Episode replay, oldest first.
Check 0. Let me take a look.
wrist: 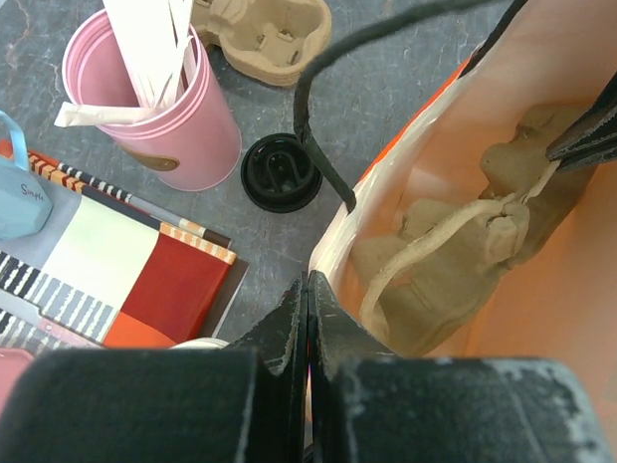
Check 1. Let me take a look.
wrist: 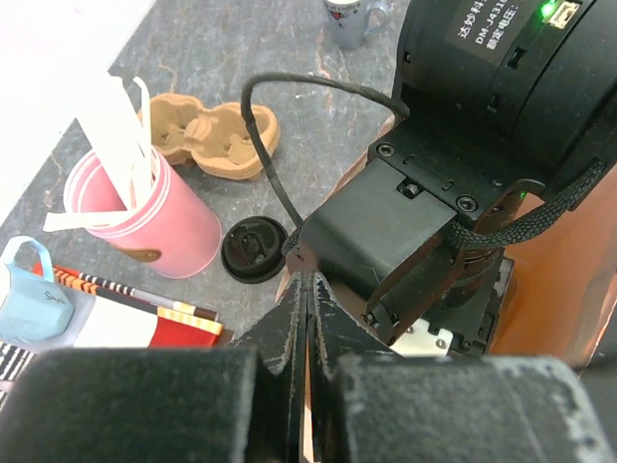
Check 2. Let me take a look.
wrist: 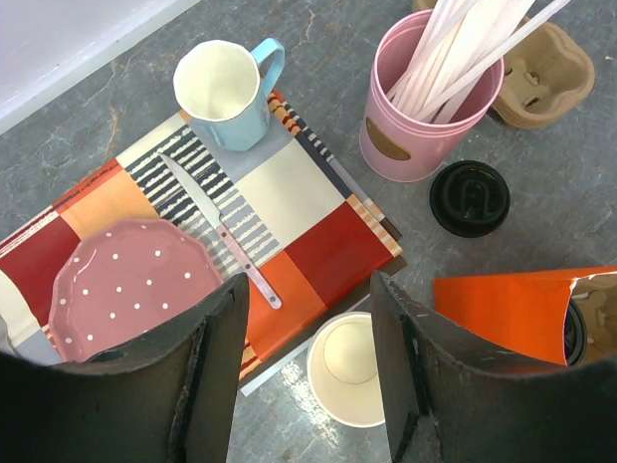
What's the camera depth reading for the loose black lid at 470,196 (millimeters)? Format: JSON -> {"value_mm": 432}
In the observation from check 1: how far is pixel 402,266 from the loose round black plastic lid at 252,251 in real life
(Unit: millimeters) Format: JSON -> {"value_mm": 361}
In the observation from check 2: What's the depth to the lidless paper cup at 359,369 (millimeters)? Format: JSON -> {"value_mm": 395}
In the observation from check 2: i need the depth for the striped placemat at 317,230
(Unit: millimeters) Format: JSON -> {"value_mm": 448}
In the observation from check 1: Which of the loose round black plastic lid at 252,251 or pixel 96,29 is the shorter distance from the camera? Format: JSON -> {"value": "loose round black plastic lid at 252,251"}
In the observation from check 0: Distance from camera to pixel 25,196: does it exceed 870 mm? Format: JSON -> {"value": false}
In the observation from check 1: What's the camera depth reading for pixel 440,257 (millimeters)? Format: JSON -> {"value_mm": 153}
